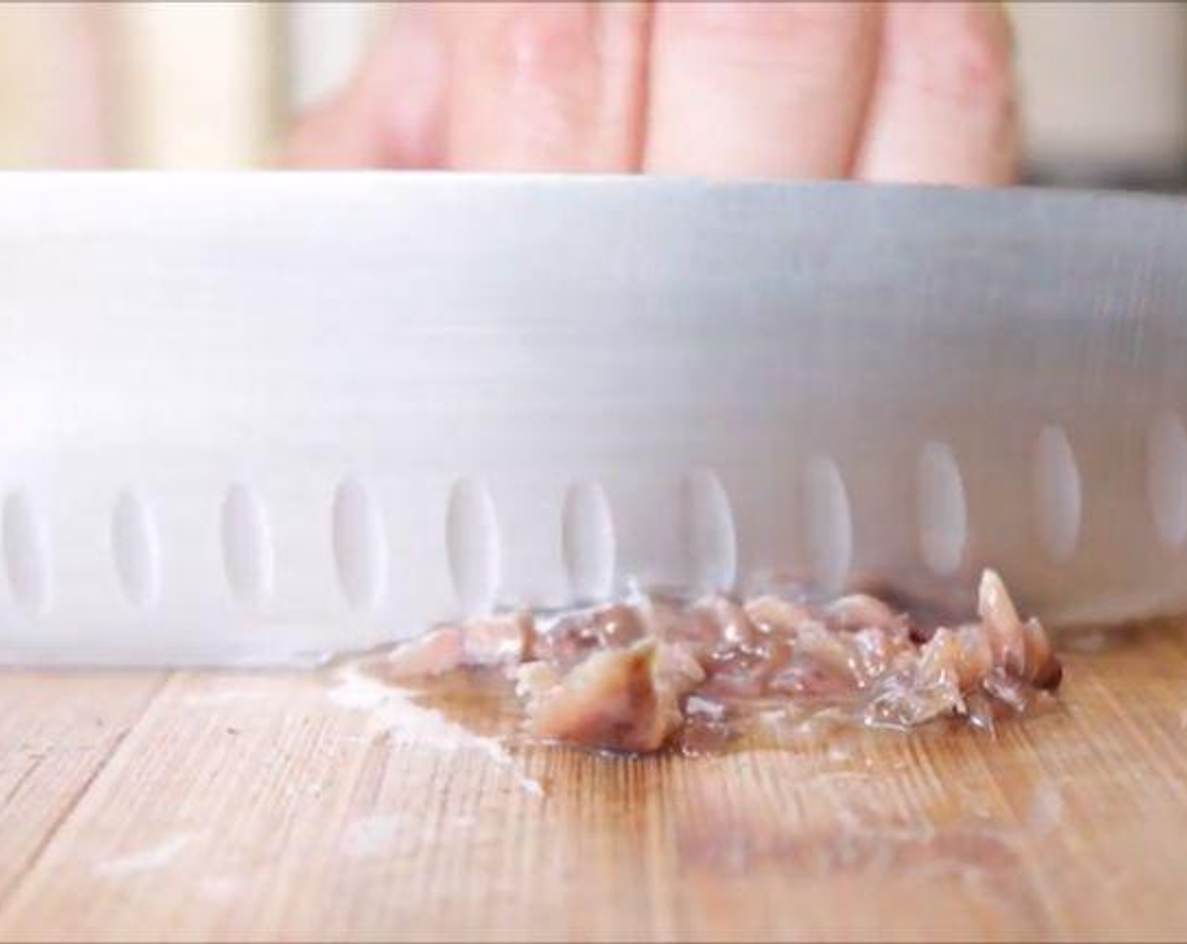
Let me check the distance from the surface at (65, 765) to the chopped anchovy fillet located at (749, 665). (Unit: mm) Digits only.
62
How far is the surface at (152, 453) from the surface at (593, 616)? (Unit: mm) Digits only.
44
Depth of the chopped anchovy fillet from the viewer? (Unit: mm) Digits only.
276
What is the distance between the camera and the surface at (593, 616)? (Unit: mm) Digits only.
285
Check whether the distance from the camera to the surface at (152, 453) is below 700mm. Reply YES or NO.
YES
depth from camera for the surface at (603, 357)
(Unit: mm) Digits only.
288
